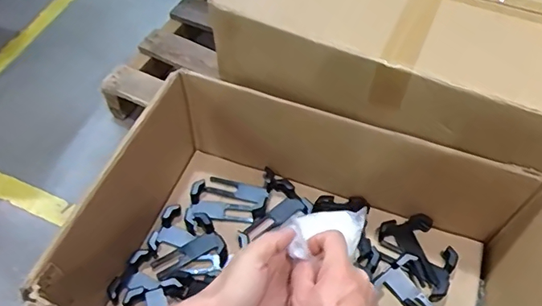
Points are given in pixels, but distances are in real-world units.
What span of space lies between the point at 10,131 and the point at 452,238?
102.1 cm

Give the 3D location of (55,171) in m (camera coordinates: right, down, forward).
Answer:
(-0.500, 0.044, 1.091)

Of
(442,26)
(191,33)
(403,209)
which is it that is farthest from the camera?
(191,33)

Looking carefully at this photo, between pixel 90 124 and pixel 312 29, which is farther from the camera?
pixel 90 124

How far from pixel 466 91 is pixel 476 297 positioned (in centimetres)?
35.1

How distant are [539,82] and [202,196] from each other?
54.3cm

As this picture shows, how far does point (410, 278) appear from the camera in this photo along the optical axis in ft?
2.449

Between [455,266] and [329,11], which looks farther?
[455,266]

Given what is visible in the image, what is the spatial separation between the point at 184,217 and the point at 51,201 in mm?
383

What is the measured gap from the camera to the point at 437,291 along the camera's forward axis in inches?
28.75

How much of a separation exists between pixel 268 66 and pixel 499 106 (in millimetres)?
336

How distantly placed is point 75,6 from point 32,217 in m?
0.745

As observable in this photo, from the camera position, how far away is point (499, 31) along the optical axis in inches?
25.84

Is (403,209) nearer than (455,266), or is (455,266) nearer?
(455,266)

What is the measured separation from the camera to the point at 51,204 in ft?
3.299

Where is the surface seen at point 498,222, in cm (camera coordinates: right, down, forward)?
(37.2, 11.4, 76.7)

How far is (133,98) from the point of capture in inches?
43.14

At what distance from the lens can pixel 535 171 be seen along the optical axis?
0.641 meters

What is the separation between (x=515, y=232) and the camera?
27.66 inches

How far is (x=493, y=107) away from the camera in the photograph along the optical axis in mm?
579

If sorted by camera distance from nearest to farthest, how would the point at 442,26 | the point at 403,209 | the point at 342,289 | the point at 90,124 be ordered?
the point at 342,289 → the point at 442,26 → the point at 403,209 → the point at 90,124

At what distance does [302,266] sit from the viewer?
1.571ft

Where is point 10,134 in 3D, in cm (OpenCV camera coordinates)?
(-62.6, -4.5, 112.7)
